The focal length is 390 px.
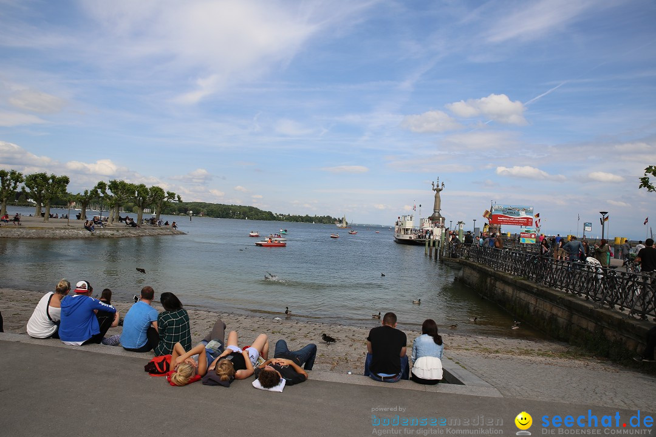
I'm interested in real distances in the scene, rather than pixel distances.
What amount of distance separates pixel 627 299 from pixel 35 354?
12.6 meters

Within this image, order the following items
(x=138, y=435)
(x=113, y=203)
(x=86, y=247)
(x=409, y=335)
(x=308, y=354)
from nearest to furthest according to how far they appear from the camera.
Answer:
(x=138, y=435) → (x=308, y=354) → (x=409, y=335) → (x=86, y=247) → (x=113, y=203)

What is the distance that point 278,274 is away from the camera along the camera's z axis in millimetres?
30953

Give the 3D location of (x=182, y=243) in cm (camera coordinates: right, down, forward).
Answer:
(-2167, 376, 5822)

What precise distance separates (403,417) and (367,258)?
50370mm

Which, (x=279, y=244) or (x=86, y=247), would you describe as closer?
(x=86, y=247)

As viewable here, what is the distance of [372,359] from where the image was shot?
5934mm

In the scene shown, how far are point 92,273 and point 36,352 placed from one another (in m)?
21.1

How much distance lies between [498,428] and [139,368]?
196 inches

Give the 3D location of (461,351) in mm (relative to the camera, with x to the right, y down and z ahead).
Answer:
(3660, 3644, 10680)

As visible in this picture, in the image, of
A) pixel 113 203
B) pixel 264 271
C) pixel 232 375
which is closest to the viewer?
pixel 232 375

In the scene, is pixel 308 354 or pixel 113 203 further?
pixel 113 203

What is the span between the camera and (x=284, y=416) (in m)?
4.56

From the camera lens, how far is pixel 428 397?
5250 millimetres

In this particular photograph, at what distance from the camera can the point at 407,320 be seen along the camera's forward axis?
671 inches

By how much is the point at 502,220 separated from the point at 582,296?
32.5 meters

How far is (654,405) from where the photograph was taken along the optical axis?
219 inches

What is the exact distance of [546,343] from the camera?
41.0ft

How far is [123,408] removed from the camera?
4.58 m

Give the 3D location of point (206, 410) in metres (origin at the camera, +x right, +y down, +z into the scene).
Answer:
(-1.44, 2.28, 4.62)

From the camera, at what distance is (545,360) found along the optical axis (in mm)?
9375

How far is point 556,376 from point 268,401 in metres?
5.55

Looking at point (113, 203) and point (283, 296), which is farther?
point (113, 203)
